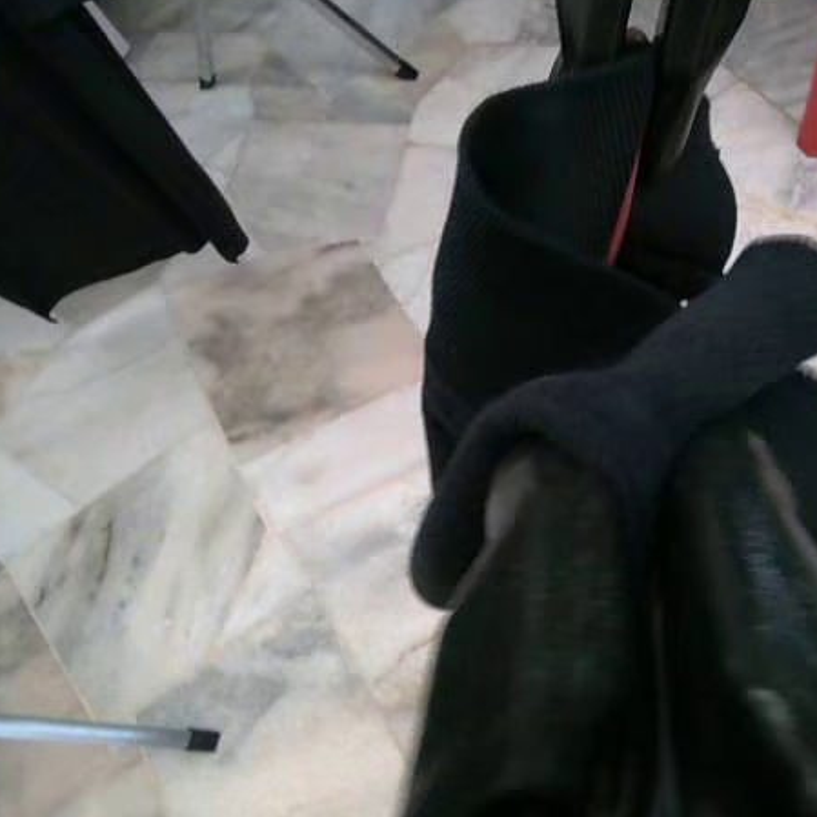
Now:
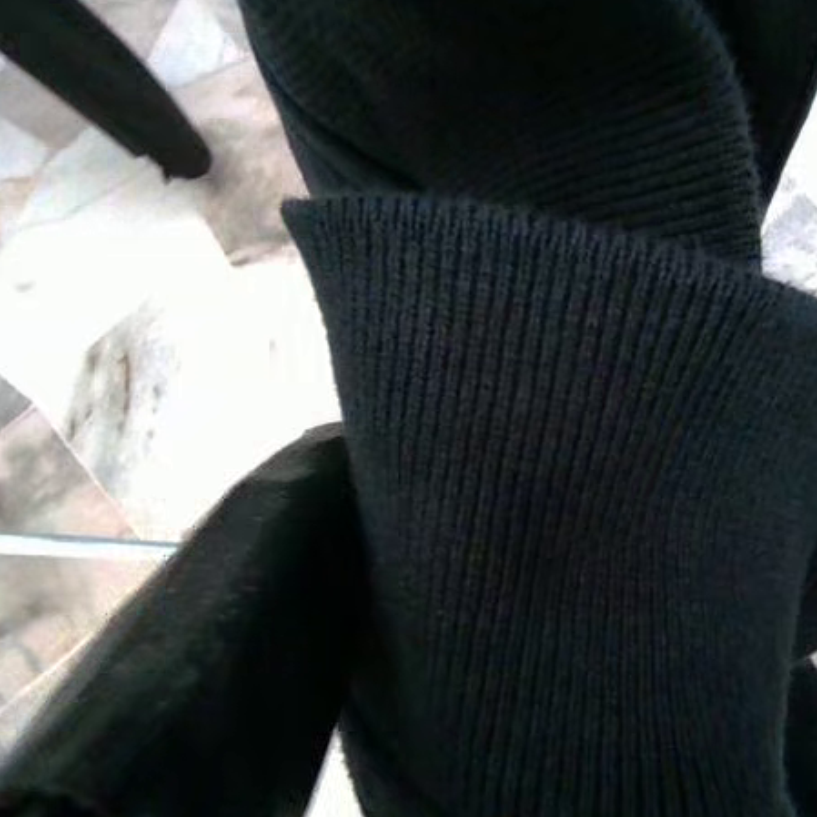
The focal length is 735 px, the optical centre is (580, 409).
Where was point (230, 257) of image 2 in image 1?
[227, 434]
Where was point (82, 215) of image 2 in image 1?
[91, 388]
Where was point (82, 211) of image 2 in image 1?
[92, 385]
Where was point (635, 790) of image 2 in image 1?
out of view
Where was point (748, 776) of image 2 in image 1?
out of view
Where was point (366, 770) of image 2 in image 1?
on the gripper
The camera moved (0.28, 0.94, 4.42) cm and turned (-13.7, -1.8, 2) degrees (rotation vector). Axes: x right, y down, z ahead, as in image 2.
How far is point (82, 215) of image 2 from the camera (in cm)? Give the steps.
Same point in image 1: (91, 388)
Lens distortion: small
Corrected for the turn = (91, 388) rotated by (13.7, 1.8, -2) degrees = (105, 227)
Parallax in x = 105 - 82 = 23 px
Pixels from centre = 105 - 580 = -475 px
Depth = (focal length * move right - pixels from centre * move ahead) / parallax = (735 * 0.28 - (-475) * 4.42) / 23 = (205.8 - (-2099.5)) / 23 = 2305.3 / 23 = 100.2 cm
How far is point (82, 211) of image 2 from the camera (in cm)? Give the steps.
Same point in image 1: (92, 385)
Lens distortion: small
Corrected for the turn = (92, 385) rotated by (13.7, 1.8, -2) degrees = (105, 224)
Parallax in x = 105 - 82 = 23 px
Pixels from centre = 105 - 580 = -475 px
Depth = (focal length * move right - pixels from centre * move ahead) / parallax = (735 * 0.28 - (-475) * 4.42) / 23 = (205.8 - (-2099.5)) / 23 = 2305.3 / 23 = 100.2 cm
